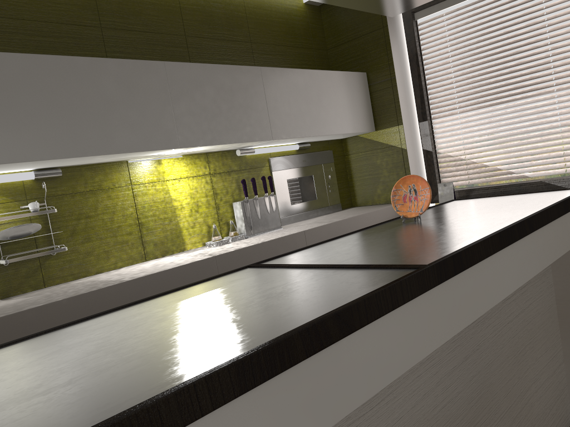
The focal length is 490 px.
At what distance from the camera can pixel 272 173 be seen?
10.9 ft

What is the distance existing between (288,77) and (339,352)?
7.79 ft

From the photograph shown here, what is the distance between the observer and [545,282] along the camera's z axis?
227 centimetres

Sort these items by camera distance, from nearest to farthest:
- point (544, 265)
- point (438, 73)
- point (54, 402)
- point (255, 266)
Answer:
point (54, 402) → point (255, 266) → point (544, 265) → point (438, 73)

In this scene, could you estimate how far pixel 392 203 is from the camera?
6.92ft

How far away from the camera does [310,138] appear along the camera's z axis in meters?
3.28

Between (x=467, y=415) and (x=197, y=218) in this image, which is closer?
(x=467, y=415)

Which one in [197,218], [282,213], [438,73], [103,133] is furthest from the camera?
[438,73]

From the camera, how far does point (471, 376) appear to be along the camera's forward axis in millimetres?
1705

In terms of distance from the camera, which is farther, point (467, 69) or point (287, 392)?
point (467, 69)

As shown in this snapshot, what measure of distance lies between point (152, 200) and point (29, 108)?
0.86 m

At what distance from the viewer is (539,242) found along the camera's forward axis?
1.68 m

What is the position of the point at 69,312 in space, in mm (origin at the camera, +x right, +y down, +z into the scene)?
(-826, 379, 1895)

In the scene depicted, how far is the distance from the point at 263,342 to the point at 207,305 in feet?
1.22

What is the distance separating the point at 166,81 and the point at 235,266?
97 cm

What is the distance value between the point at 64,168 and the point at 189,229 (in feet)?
2.49

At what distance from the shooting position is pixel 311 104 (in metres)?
3.16

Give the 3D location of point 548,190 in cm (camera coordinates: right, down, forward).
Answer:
(123, -11, 230)

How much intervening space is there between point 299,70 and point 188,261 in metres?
1.46

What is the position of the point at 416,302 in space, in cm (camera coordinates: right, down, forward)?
(30, 20, 111)

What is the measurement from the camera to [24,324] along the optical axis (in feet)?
5.84

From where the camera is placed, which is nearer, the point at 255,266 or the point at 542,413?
the point at 255,266

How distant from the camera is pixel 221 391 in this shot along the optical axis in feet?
2.36
